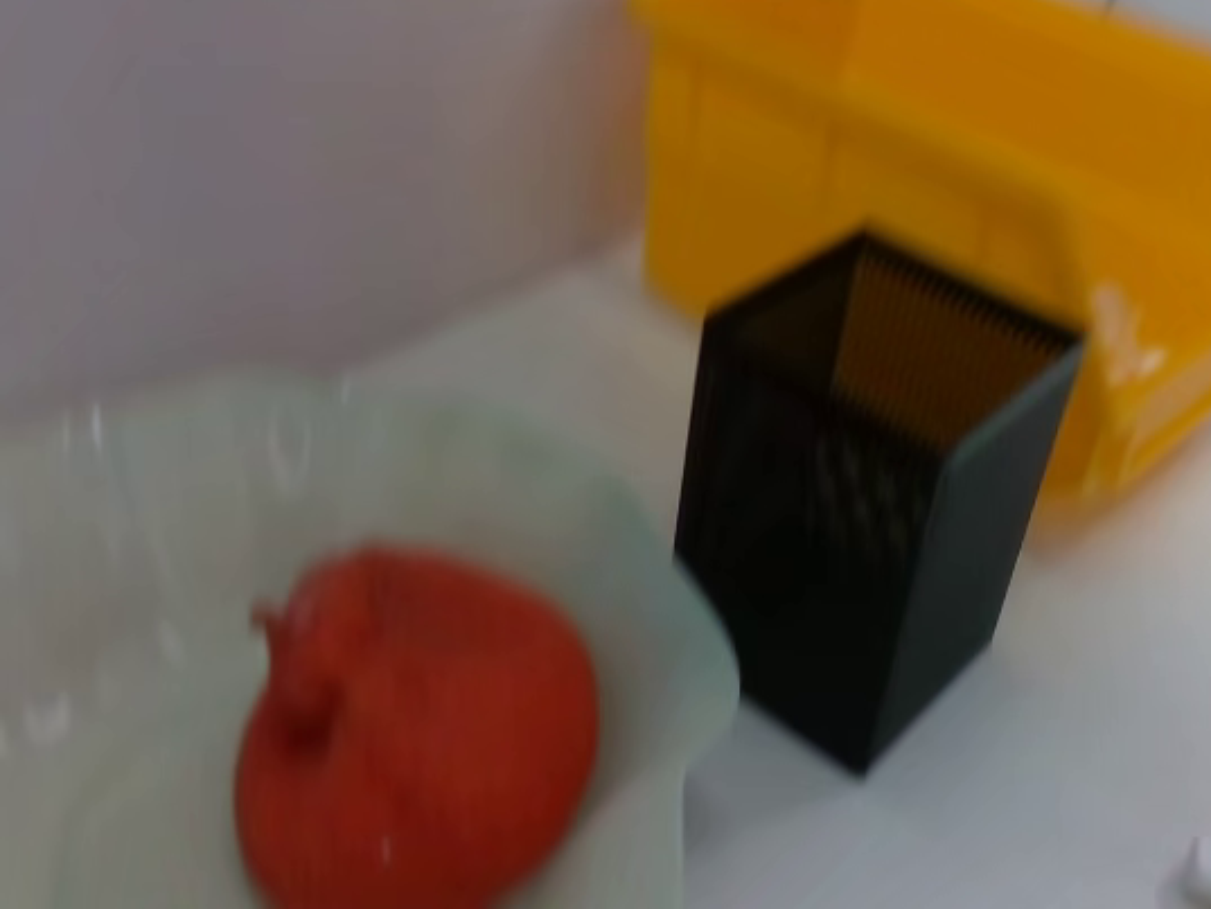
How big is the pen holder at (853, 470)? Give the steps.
Physical span ≈ 12.9 cm
Edge pixels: (775, 713), (919, 259)
Span in pixels = √((919 − 775)² + (713 − 259)²) = 476 px
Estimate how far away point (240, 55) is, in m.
0.408
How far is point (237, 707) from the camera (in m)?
0.359
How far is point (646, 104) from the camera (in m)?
0.560
